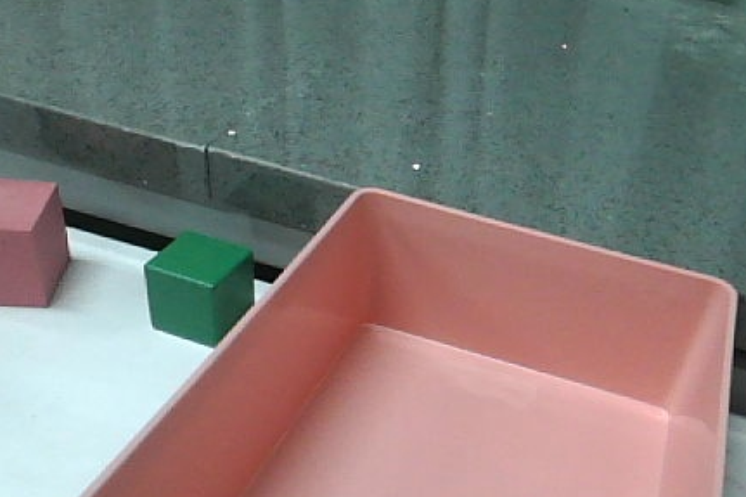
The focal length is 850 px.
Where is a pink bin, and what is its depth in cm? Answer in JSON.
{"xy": [445, 367], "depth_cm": 55.8}
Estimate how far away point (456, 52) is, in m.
0.765
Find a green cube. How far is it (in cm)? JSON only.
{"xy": [199, 279], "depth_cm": 52.5}
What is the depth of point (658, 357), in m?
0.537
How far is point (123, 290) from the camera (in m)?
0.587
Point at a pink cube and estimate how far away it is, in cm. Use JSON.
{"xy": [0, 236], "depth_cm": 52.3}
